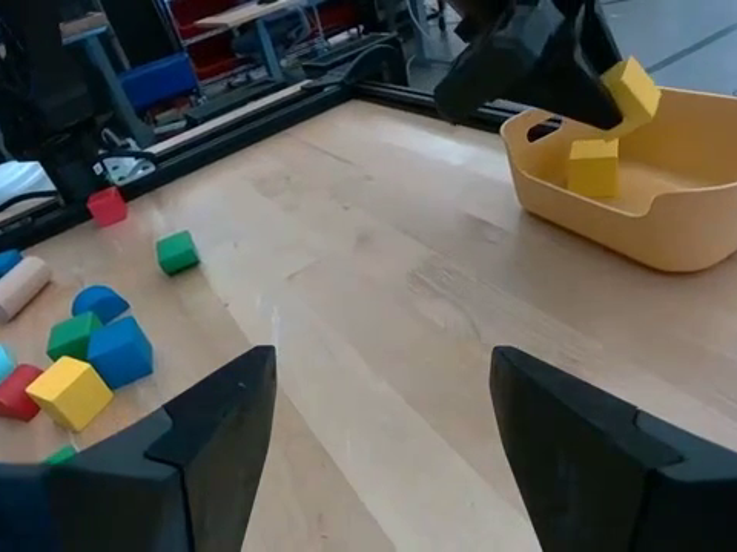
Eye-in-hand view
- When laying out callouts, which side of the green cube at (177,258), left or right, is nearer the gripper?
- right
- If I draw an arrow from the gripper to the green cube at (177,258), does it point left or right?
- left
